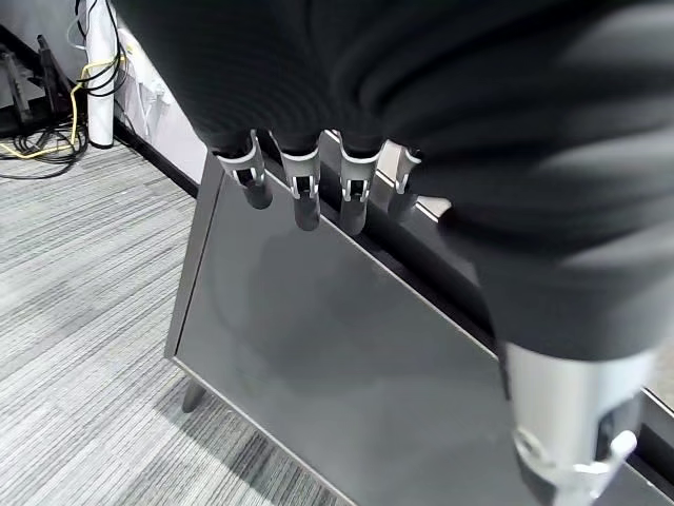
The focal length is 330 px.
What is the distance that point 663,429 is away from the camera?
201mm

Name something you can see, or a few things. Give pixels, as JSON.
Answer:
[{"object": "dark cabinet", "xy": [315, 358]}]

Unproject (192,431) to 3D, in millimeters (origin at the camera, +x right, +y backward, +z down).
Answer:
(-272, -598, 291)

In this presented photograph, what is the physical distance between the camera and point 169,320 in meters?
0.696

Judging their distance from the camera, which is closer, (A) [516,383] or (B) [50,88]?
(A) [516,383]

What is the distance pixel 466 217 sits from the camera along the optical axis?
0.068 m

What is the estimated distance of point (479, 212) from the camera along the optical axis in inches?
2.54

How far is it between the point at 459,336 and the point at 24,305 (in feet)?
2.425

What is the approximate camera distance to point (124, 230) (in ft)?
2.511

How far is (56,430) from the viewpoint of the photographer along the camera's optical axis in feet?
1.668

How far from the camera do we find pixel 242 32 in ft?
0.189

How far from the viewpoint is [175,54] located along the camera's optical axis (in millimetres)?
64

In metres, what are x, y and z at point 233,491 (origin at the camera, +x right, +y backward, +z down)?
(-0.190, -0.576, 0.386)

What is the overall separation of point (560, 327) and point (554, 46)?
0.163 ft

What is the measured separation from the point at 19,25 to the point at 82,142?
35.3 centimetres

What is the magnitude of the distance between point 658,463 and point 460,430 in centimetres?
13.0

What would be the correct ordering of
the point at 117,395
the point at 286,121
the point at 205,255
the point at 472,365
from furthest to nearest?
the point at 117,395 → the point at 205,255 → the point at 472,365 → the point at 286,121

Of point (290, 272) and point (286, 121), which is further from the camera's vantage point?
point (290, 272)
